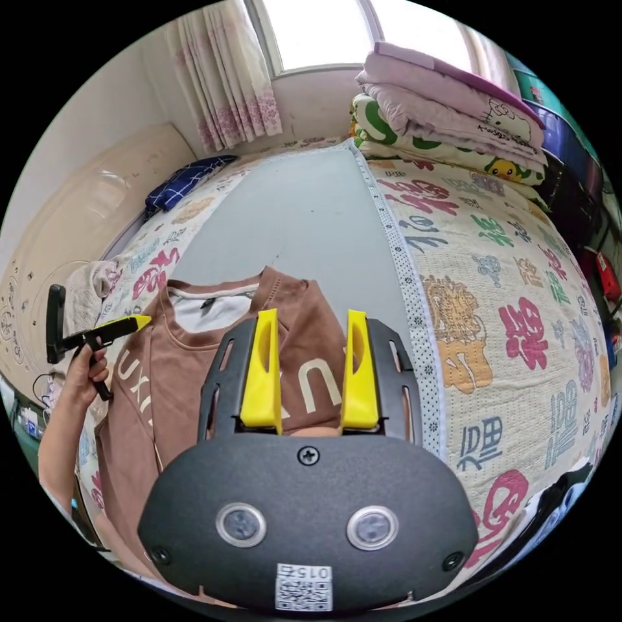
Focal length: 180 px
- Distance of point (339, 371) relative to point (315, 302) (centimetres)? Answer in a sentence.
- Point (315, 302) and point (339, 371) are 8.8 cm apart.
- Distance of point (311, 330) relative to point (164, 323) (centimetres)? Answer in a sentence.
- Point (164, 323) and point (311, 330) are 30.4 cm apart.
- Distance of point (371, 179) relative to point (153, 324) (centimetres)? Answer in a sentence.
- Point (153, 324) and point (371, 179) are 72.1 cm apart.
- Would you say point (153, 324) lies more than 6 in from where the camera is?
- yes
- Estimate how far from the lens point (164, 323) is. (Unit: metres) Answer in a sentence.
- In this image, the depth of point (164, 323) is roughly 0.302 m.
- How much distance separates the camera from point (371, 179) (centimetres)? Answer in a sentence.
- In camera coordinates, point (371, 179) has a depth of 47.2 cm.
